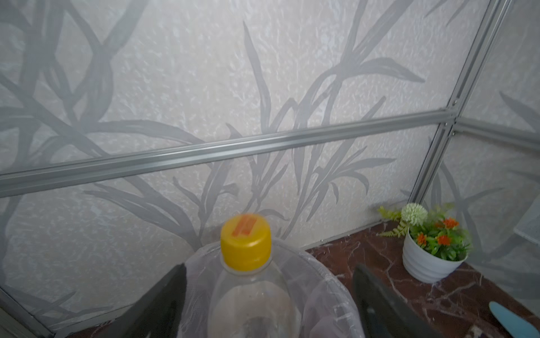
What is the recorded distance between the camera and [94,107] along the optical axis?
1.034ft

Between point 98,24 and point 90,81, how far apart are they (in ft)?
0.26

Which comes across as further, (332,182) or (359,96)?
(332,182)

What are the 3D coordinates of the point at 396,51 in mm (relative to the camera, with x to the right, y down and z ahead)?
(309, -264, 459)

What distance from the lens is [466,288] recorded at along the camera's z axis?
52.3cm

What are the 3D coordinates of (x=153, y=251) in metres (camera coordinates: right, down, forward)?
(-0.291, 0.196, 0.476)

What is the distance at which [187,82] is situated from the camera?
345mm

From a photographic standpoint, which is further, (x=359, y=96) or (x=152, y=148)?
(x=359, y=96)

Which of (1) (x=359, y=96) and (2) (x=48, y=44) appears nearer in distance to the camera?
(2) (x=48, y=44)

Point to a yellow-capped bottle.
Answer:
(246, 301)

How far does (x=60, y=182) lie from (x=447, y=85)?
3.132ft

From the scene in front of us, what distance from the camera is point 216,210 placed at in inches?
19.28

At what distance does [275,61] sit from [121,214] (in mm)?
444

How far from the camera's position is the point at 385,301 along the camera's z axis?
0.07m

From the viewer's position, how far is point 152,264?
1.611ft

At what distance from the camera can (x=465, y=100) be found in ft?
1.85

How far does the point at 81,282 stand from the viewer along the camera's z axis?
0.44 m

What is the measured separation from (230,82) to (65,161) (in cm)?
32.0
